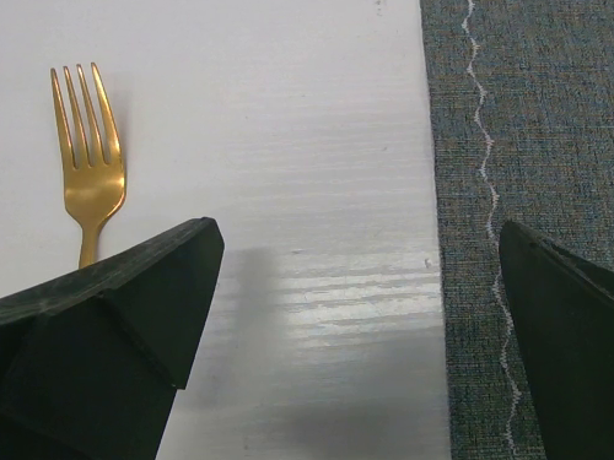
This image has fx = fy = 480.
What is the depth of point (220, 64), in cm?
20.8
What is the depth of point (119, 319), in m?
0.094
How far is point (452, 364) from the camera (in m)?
0.165
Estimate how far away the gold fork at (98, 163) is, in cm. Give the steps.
True size ≈ 2.4 cm
Opposite edges: (63, 168), (124, 161)
Size in pixels = √((124 - 63)² + (168 - 161)²) = 61 px
Depth = focal length × true size / size in pixels = 480 × 2.4 / 61 = 18.9 cm
